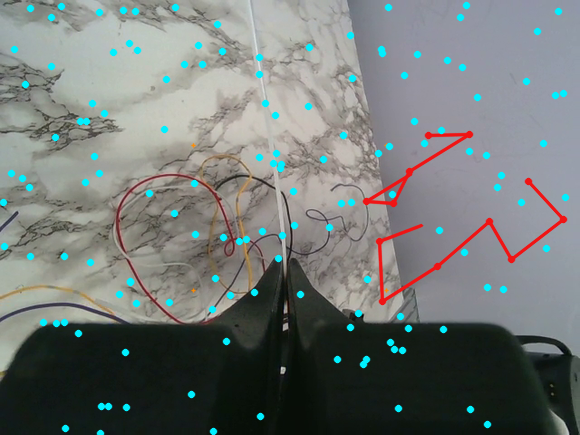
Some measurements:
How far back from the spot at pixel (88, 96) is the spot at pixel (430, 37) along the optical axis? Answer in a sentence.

In this image, the spot at pixel (430, 37) is behind the spot at pixel (88, 96) by roughly 43.9 cm.

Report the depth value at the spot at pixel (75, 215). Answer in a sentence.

The scene depth at the spot at pixel (75, 215) is 26.4 cm.

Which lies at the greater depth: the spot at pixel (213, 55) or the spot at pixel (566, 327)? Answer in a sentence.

Of the spot at pixel (213, 55) and the spot at pixel (566, 327), the one sitting further away is the spot at pixel (566, 327).

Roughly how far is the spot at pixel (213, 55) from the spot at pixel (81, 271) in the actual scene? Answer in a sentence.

distance from the spot at pixel (213, 55) to the spot at pixel (81, 271) is roughly 26.9 cm

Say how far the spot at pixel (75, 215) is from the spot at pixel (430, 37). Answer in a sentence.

The vector from the spot at pixel (75, 215) to the spot at pixel (430, 37) has a length of 73.8 cm.

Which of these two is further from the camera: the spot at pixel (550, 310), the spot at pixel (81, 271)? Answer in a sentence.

Looking at the spot at pixel (550, 310) and the spot at pixel (81, 271), the one further back is the spot at pixel (550, 310).

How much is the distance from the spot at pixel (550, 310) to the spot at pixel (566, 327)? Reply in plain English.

Straight-line distance, the spot at pixel (550, 310) to the spot at pixel (566, 327): 4.0 cm.

